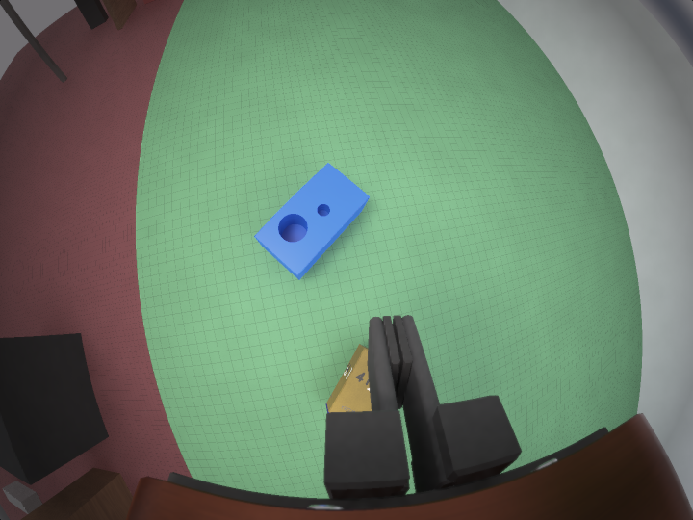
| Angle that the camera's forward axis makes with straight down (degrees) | 12° |
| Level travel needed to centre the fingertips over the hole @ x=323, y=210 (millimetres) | 81 mm |
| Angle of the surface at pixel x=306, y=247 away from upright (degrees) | 90° |
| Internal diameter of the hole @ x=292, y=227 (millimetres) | 21 mm |
